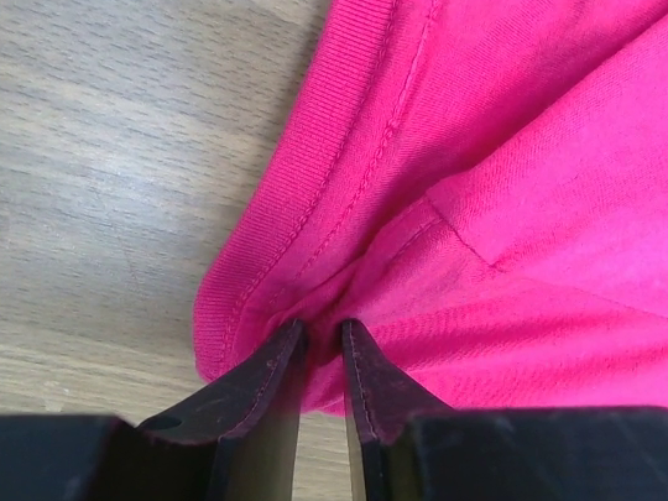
Say which is more distant from the camera: the spot at column 423, row 307 or the spot at column 504, row 156.
Answer: the spot at column 423, row 307
What's the distance from my viewpoint to the spot at column 177, row 208?
Answer: approximately 13.2 centimetres
What's the distance to the spot at column 619, row 158 from the camera position?
Answer: approximately 13.3 centimetres
Any idea how far the spot at column 619, row 158 is from the spot at column 504, row 156?
Answer: approximately 3.8 centimetres
Find the distance between the spot at column 267, row 396 and the camera.
Answer: approximately 8.5 centimetres
